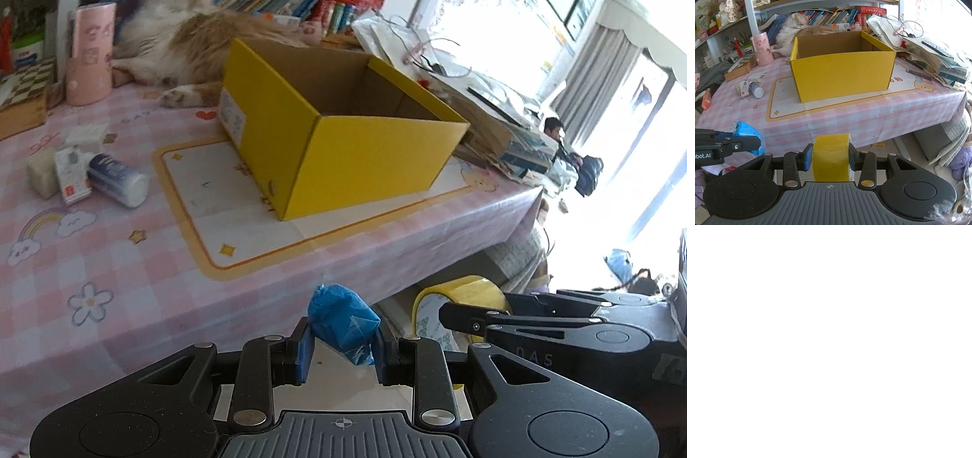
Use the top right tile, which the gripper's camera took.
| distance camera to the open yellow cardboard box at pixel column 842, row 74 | 27.1 centimetres. |
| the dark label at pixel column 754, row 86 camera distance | 34.2 centimetres. |
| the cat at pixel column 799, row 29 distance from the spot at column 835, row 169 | 66.1 centimetres. |
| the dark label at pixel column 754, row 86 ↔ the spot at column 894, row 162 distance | 40.0 centimetres. |
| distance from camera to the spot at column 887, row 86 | 32.1 centimetres. |
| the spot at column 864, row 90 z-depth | 31.7 centimetres. |
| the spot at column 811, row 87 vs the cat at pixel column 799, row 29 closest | The spot at column 811, row 87. |
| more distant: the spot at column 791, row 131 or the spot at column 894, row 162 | The spot at column 791, row 131. |
